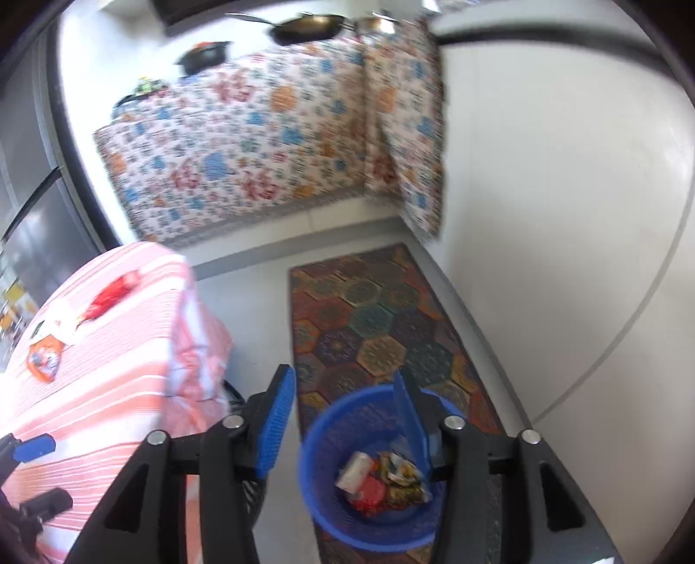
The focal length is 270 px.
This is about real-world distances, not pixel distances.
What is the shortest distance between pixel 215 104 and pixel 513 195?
0.824 metres

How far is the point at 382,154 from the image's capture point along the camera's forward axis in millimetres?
745

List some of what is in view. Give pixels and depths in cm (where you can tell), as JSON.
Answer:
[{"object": "patterned rug", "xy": [373, 313], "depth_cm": 82.5}, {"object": "dark appliance", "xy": [34, 226]}, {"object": "orange wrapper", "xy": [44, 362]}, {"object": "red wrapper", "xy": [110, 297]}]

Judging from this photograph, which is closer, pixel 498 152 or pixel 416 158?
pixel 498 152

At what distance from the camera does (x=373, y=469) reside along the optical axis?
0.447m

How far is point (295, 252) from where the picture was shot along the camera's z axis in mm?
1083

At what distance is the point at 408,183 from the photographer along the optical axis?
2.229 ft

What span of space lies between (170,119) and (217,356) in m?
0.752

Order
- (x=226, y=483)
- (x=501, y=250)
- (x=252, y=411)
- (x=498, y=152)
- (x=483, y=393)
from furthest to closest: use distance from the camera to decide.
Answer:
1. (x=483, y=393)
2. (x=501, y=250)
3. (x=498, y=152)
4. (x=252, y=411)
5. (x=226, y=483)

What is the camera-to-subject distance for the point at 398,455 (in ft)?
1.518

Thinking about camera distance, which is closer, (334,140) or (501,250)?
(501,250)

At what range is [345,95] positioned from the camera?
0.650 m

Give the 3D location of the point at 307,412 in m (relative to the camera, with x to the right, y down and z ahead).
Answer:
(-0.089, 0.282, 0.626)

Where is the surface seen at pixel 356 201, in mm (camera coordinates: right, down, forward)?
(52, -368, 946)

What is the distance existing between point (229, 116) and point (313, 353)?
772mm

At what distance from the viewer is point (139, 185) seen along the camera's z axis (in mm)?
676

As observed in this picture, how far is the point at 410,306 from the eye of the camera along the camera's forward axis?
32.41 inches

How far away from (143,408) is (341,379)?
54.3 cm
